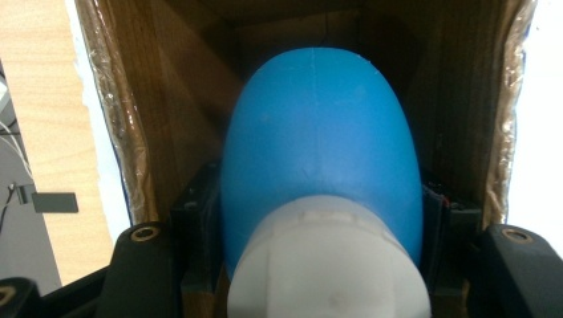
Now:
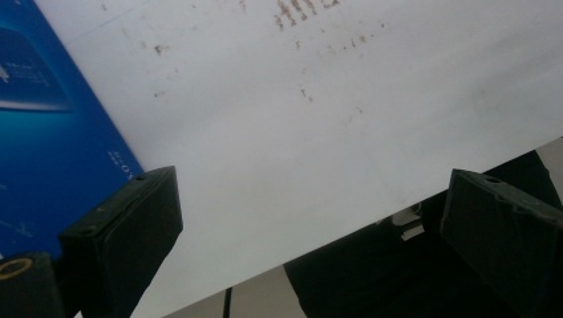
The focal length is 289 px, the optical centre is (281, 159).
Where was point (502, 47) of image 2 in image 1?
out of view
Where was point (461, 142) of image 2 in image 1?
out of view
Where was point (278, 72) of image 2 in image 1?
out of view
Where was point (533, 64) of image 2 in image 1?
out of view
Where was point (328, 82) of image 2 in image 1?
out of view
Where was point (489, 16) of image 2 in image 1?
out of view
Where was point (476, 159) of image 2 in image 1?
out of view
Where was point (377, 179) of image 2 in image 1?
out of view
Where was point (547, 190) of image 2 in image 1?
out of view
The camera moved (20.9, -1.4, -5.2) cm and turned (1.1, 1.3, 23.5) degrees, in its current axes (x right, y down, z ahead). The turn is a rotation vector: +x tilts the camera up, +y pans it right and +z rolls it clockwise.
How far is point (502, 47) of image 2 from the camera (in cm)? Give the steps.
Match in image 1: out of view, so can't triangulate
Estimated depth ~ 28.8 cm
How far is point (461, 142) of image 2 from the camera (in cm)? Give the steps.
Match in image 1: out of view, so can't triangulate
Estimated depth ~ 30.7 cm
